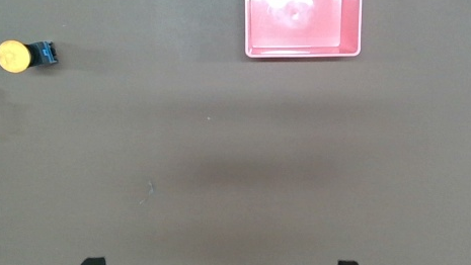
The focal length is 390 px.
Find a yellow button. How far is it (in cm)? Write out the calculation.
Position in the image: (13, 56)
Endpoints: (1, 44), (26, 69)
Apparent span = sqrt((26 - 1)**2 + (69 - 44)**2) = 35 px
Real span ~ 4.1 cm
Depth = focal length * real span / apparent span = 390 * 4.1 / 35 = 45.7 cm
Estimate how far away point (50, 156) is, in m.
0.580
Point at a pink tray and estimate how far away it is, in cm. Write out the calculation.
Position in the image: (302, 7)
Endpoints: (245, 11), (361, 11)
Apparent span = 361 - 245 = 116 px
Real span ~ 15.1 cm
Depth = focal length * real span / apparent span = 390 * 15.1 / 116 = 50.8 cm
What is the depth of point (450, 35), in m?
0.559
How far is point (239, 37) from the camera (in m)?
0.551
